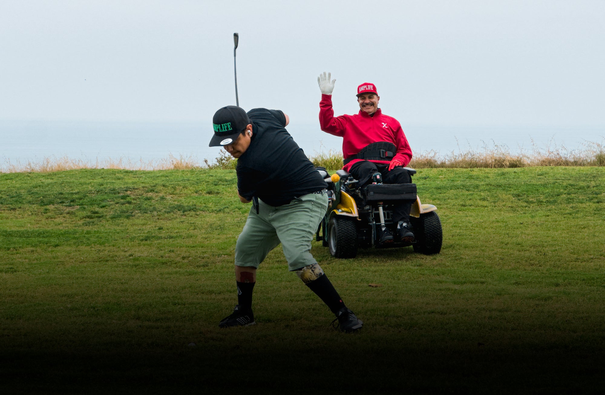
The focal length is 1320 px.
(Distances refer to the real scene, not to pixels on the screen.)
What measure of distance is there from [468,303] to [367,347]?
110 inches

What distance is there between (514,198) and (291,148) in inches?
689

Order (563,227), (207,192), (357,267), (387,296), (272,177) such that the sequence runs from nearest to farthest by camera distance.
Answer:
1. (272,177)
2. (387,296)
3. (357,267)
4. (563,227)
5. (207,192)

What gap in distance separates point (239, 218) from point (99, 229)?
281 cm

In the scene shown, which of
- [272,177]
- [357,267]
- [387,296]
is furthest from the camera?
[357,267]

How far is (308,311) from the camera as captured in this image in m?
10.4

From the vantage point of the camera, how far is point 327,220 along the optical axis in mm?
17437

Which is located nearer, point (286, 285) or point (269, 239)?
point (269, 239)

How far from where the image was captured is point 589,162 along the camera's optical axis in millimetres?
36375

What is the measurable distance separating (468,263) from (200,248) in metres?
4.43

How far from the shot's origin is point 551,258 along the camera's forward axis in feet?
50.5

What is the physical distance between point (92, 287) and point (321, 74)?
4240 mm

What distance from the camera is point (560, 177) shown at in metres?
30.2

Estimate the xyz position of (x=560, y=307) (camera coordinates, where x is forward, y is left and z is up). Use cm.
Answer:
(1037, -202, -86)

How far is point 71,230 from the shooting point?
2128cm

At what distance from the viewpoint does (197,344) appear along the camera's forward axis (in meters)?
8.45

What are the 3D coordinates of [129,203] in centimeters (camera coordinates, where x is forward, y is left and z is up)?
(2648, 348, -11)

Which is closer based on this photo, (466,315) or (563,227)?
(466,315)

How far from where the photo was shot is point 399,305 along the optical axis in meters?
10.7

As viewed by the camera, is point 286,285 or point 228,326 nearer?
point 228,326

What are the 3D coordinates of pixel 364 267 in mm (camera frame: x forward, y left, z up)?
(15008, -711, -790)

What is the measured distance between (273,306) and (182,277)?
3.39 meters

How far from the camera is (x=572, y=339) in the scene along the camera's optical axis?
8.38m
